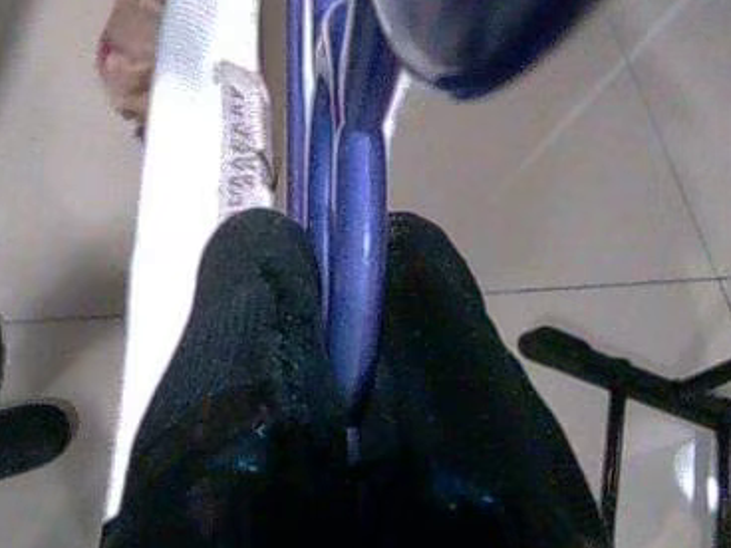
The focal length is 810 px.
Prompt: How far is the surface at column 414, row 255 from me, looking through this camera (millimetres)?
Response: approximately 79mm

Prompt: The surface at column 279, row 366 or the surface at column 724, row 370, farther from camera?
Response: the surface at column 724, row 370

Prompt: Estimate the distance between the camera and the surface at column 54, row 328. Answer in millimetres.
Response: approximately 880mm

Prompt: Compute the depth of the surface at column 364, row 137 in camera coordinates. Answer in millimetres.
Response: approximately 78mm

Prompt: If I'm looking through this camera, how far away is the surface at column 384, row 394 (millimetres)?
Response: approximately 68mm

